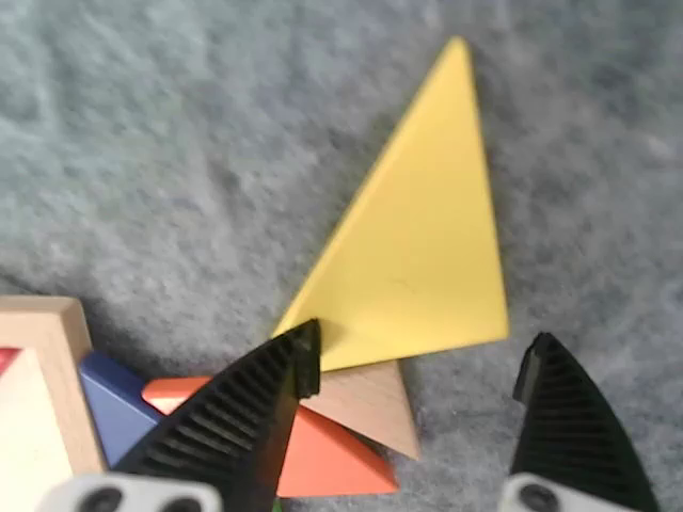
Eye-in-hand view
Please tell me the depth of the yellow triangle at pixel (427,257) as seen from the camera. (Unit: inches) Depth: 4.4 in.
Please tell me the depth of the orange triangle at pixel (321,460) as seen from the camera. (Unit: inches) Depth: 5.4 in.
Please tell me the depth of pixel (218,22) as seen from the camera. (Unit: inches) Depth: 4.0 in.
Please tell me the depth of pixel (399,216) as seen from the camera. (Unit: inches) Depth: 4.3 in.
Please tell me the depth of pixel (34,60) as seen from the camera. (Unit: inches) Depth: 4.2 in.
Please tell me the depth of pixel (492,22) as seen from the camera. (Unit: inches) Depth: 3.9 in.
